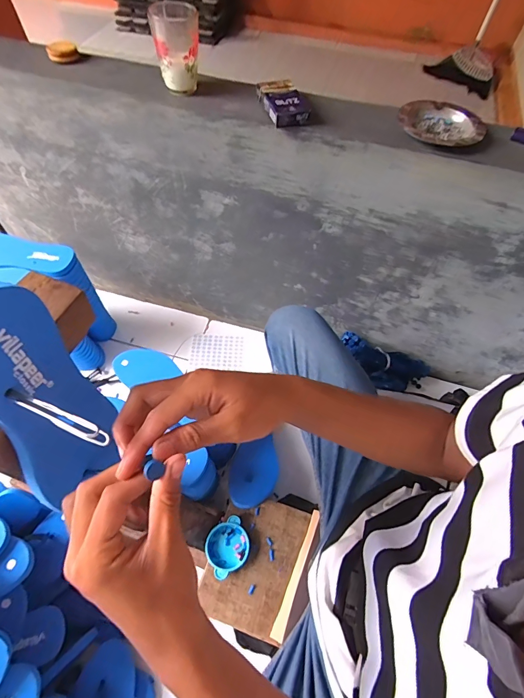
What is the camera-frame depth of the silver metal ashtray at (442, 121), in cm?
50.7
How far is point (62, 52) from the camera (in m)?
0.588
